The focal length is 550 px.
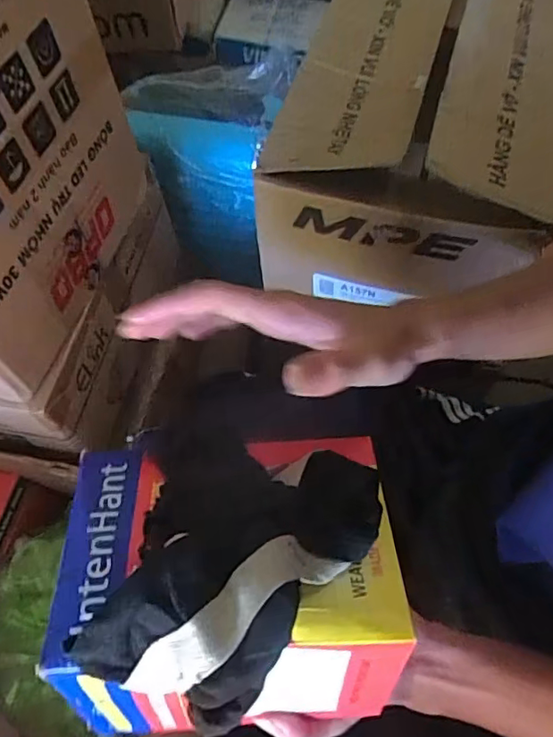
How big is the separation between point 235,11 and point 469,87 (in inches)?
39.40

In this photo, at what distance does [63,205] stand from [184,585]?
1.479ft

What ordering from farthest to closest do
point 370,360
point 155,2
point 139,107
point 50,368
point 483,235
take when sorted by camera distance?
point 155,2 → point 139,107 → point 50,368 → point 483,235 → point 370,360

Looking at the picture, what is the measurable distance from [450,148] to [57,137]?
1.221 ft

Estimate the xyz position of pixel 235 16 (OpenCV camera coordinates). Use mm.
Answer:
(-99, -849, 1321)

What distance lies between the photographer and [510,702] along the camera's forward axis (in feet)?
1.197

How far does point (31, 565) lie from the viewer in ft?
2.643

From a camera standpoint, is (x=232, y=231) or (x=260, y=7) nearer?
(x=232, y=231)

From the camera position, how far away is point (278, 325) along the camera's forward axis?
0.291 m

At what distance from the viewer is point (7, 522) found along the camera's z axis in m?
0.824

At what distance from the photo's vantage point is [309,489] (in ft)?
0.913

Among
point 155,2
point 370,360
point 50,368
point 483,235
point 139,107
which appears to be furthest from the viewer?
point 155,2

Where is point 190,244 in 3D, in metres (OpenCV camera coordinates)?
(-0.159, -0.230, 1.025)

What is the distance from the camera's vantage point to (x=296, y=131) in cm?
57.4

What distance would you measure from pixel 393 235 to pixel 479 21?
283 mm

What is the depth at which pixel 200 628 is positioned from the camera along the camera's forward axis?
20.9 cm

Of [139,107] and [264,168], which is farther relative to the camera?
[139,107]

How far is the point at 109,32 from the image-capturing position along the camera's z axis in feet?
4.241

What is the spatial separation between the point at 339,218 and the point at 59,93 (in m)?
0.287

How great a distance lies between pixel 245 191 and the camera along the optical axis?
92.1cm

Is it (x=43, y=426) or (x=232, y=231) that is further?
(x=232, y=231)

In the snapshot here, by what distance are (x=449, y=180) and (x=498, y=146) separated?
0.076m

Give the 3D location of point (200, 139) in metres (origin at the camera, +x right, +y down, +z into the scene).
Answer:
(-0.123, -0.370, 0.890)
